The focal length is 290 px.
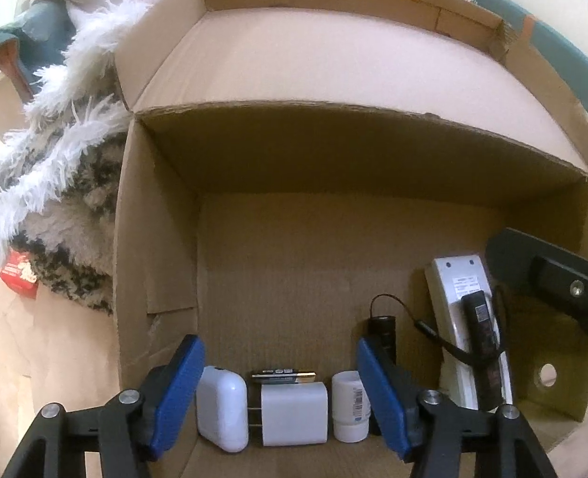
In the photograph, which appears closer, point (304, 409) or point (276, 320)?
point (304, 409)

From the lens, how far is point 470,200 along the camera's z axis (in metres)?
0.204

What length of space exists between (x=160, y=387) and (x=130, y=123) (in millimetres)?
100

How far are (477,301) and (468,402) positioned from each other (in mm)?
65

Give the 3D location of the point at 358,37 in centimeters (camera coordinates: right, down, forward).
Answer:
(4.2, -12.9, 14.9)

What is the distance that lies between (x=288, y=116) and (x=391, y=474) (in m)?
0.190

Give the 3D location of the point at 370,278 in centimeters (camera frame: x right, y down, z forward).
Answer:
(5.4, 2.7, 19.7)

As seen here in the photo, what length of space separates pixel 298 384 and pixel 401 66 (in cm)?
20.0

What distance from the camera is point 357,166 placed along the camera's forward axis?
0.157 m

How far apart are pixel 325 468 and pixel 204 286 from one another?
0.142 meters

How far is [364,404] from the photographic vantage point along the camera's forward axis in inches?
6.27

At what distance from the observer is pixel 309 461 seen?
137mm

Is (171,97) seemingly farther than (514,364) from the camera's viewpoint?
No

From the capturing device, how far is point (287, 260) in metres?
0.195

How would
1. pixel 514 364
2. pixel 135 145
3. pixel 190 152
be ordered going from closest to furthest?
pixel 135 145 < pixel 190 152 < pixel 514 364

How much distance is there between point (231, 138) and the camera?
0.405 ft

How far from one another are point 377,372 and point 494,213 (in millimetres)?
210

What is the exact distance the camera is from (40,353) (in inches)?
6.86

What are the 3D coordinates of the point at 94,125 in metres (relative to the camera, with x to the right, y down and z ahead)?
(-0.130, -0.079, 0.149)

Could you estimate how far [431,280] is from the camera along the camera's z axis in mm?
188

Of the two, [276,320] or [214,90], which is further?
[276,320]

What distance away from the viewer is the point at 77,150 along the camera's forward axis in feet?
0.481

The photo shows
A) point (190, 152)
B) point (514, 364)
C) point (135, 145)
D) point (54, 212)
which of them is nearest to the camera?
point (135, 145)
